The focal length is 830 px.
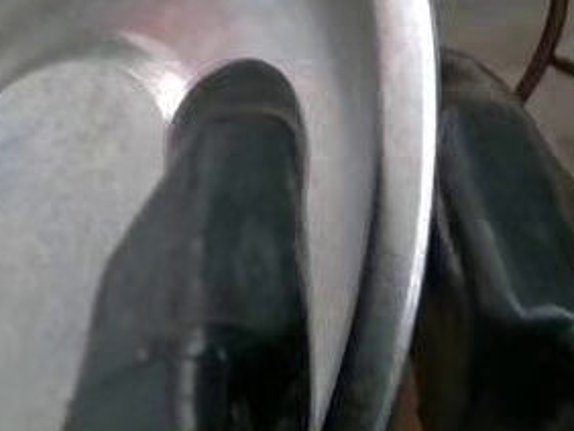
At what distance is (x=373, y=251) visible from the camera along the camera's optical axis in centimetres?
7.1

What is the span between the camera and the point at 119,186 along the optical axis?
14.7 cm

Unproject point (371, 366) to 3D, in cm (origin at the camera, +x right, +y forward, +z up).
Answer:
(0.7, 7.0, -1.2)

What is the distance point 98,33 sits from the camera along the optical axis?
0.164 meters

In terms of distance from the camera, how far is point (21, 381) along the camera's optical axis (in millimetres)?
145

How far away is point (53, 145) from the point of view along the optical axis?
0.163 m

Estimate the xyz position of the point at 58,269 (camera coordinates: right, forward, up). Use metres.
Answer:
(-0.041, 0.148, -0.009)

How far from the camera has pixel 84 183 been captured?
0.153 metres

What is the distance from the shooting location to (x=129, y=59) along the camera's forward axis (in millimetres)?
157

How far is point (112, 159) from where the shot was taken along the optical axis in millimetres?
151

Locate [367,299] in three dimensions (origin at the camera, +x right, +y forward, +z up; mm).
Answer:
(7, 71, -7)

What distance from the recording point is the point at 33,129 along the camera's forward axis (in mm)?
169
